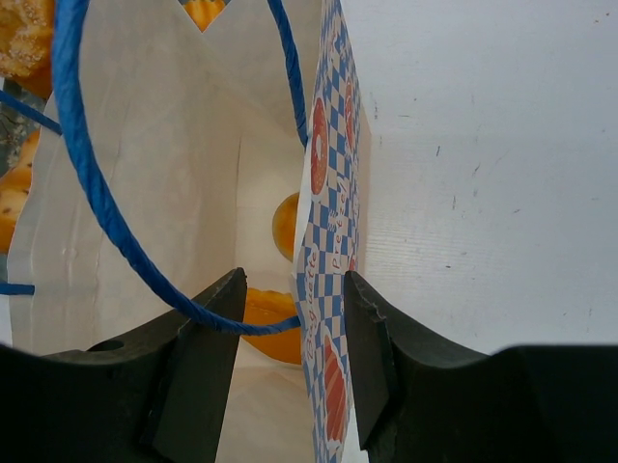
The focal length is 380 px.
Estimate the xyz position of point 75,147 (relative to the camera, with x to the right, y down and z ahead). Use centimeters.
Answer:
(-3.7, -1.4, 5.9)

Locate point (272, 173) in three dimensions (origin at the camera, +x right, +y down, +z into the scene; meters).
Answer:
(-0.041, -0.073, 0.430)

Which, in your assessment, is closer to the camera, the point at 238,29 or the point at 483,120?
the point at 238,29

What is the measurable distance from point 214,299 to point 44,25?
18.75 inches

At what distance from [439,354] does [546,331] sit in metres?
0.383

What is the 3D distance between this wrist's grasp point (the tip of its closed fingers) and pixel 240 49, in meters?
0.216

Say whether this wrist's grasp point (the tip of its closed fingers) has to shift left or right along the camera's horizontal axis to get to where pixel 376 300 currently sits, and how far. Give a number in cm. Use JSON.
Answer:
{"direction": "right", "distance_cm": 2.6}

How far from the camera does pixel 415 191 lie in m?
0.414

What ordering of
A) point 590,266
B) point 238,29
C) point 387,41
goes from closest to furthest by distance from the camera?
point 238,29
point 590,266
point 387,41

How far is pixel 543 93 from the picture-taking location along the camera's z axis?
407mm

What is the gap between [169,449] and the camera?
0.076 meters

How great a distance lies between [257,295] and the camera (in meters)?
0.379

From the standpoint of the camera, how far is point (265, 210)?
1.399ft

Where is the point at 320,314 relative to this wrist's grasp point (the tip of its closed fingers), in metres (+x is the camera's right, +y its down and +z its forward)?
(0.011, 0.016, 0.009)

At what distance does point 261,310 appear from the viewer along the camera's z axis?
372 millimetres

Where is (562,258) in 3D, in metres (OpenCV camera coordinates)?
(0.260, 0.022, 0.384)

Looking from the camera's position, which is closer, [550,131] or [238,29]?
[238,29]

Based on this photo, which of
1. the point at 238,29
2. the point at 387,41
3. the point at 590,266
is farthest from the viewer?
the point at 387,41

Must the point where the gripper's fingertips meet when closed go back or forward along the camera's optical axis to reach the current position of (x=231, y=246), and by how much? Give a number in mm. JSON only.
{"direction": "forward", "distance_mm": 267}

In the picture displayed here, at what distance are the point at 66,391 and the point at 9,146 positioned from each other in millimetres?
593

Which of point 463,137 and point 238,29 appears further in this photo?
point 463,137

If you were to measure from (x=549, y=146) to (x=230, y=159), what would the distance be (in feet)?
1.126

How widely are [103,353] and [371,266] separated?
1.175 ft

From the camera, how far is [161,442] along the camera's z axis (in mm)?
72

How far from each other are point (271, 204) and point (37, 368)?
1.273 feet

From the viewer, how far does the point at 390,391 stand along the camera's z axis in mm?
66

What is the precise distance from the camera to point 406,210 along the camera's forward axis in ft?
1.355
